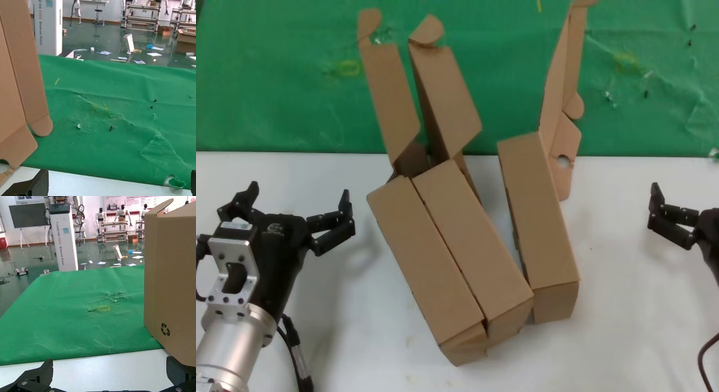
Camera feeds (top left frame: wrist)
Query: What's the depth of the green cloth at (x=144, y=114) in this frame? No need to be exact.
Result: roughly 48 cm
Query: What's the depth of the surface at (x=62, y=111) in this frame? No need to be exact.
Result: roughly 47 cm
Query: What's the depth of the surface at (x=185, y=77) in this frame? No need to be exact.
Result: roughly 69 cm
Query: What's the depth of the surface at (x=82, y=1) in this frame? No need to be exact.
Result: roughly 634 cm
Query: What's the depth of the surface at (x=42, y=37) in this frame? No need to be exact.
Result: roughly 243 cm
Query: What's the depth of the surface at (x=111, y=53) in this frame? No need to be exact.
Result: roughly 391 cm
